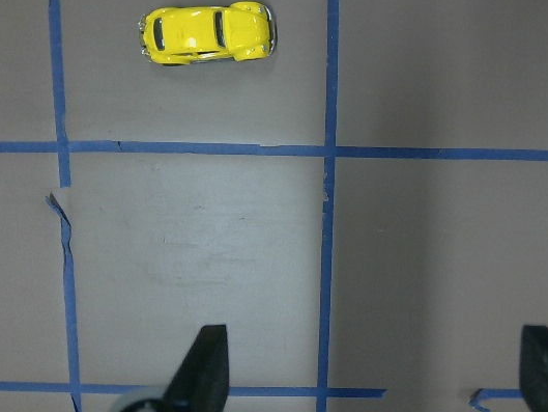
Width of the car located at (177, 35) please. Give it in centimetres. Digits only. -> 4.3
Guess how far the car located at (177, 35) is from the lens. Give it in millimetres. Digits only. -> 393
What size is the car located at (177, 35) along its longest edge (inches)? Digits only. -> 4.5
